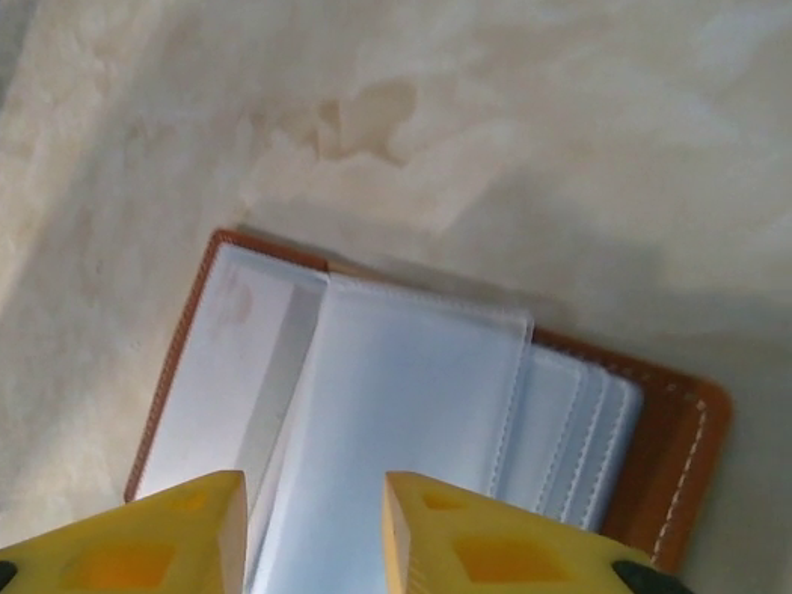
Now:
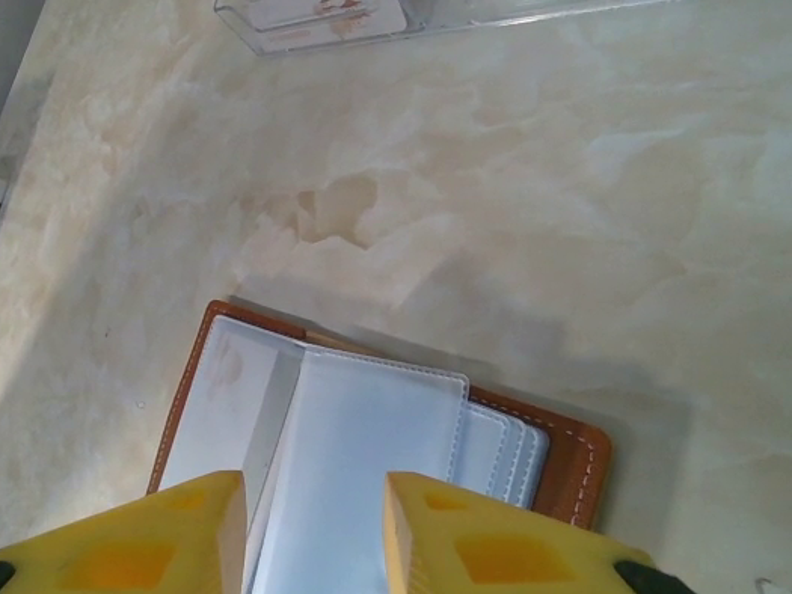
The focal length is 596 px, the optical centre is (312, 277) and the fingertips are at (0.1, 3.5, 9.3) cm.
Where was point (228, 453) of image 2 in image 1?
[234, 404]
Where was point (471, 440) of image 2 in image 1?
[535, 393]
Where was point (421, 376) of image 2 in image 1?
[471, 314]
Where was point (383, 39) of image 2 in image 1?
out of view
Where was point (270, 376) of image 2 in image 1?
[285, 313]
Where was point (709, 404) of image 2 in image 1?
out of view
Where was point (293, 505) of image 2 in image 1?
[309, 465]
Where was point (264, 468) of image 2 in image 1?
[276, 419]
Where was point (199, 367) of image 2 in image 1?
[201, 305]
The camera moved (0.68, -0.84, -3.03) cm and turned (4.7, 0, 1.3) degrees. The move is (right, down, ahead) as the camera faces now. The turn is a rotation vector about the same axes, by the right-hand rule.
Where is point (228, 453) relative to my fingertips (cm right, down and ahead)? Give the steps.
In image 1: (234, 404)
Lens distortion: small
With the camera's turn undone = (234, 404) rotated by (-4.7, 0, -1.3) degrees = (236, 458)
Disparity in x = 236 - 228 = 8 px, too small to triangulate
Depth by eye ≈ 20.3 cm
Right of the camera = (x - centre x) × depth / focal length = (228 - 312) × 20.3 / 596 = -2.9 cm
Down from the camera = (y - centre y) × depth / focal length = (453 - 277) × 20.3 / 596 = 6.0 cm
Offset = (right, down, depth) - fingertips = (-2.9, 6.0, 20.3) - (0.1, 3.5, 9.3) = (-3.0, 2.5, 11.0) cm
Is that point where the fingertips would close? no
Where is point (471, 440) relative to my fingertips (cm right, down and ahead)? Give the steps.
In image 1: (535, 393)
Lens distortion: small
With the camera's turn undone = (535, 393) rotated by (-4.7, 0, -1.3) degrees = (542, 439)
Disparity in x = 542 - 471 = 71 px
Pixels from centre = 542 - 312 = 230 px
Depth = (focal length × move right - pixels from centre × move ahead) / disparity = (596 × 0.68 - 230 × (-3.03)) / 71 = (405.28 - (-696.9)) / 71 = 1102.18 / 71 = 15.5 cm
Right of the camera = (x - centre x) × depth / focal length = (471 - 312) × 15.5 / 596 = 4.1 cm
Down from the camera = (y - centre y) × depth / focal length = (440 - 277) × 15.5 / 596 = 4.2 cm
Offset = (right, down, depth) - fingertips = (4.1, 4.2, 15.5) - (0.1, 3.5, 9.3) = (4.0, 0.7, 6.2) cm
Is that point where the fingertips would close? no
